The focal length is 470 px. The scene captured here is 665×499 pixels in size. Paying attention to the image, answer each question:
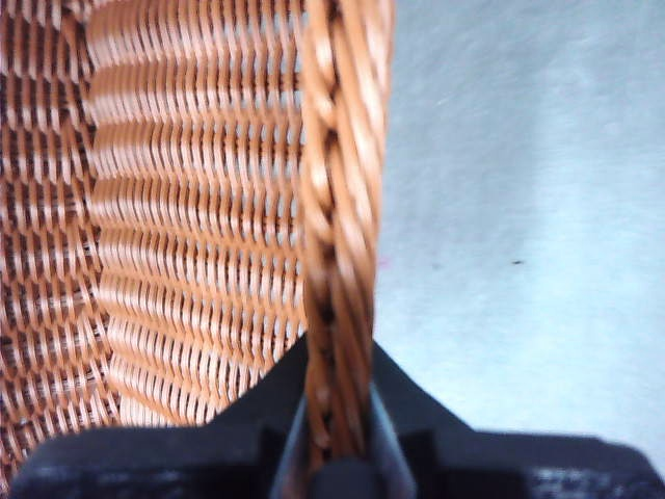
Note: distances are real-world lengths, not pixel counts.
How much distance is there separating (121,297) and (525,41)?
0.29m

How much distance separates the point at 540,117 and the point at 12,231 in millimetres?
312

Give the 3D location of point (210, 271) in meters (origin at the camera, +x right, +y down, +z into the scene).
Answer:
(-0.055, 0.010, 0.196)

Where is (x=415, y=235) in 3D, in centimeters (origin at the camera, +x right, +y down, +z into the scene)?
(5.3, -0.9, 33.4)

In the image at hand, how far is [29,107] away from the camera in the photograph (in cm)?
22.0

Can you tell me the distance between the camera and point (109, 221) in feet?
0.75

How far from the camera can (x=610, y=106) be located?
0.30m

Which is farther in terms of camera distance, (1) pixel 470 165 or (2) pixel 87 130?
(1) pixel 470 165

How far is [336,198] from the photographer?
0.285 feet

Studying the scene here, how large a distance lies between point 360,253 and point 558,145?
0.898 feet

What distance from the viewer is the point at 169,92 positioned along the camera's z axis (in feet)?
0.65

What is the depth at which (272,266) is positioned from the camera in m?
0.18

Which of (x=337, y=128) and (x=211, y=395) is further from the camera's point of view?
(x=211, y=395)

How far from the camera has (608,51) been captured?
0.30 metres

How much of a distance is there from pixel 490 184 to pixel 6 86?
0.28m

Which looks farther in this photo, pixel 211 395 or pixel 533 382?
pixel 533 382

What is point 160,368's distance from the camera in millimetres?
217

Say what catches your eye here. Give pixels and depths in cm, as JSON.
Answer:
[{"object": "wicker basket", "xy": [343, 208], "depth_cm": 8.6}]
